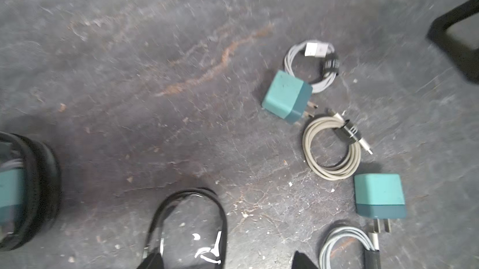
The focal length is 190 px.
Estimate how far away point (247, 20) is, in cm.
25.9
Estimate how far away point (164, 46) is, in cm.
24.4
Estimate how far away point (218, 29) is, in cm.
25.3
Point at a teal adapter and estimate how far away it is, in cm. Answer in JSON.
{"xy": [289, 92], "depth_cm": 22.0}
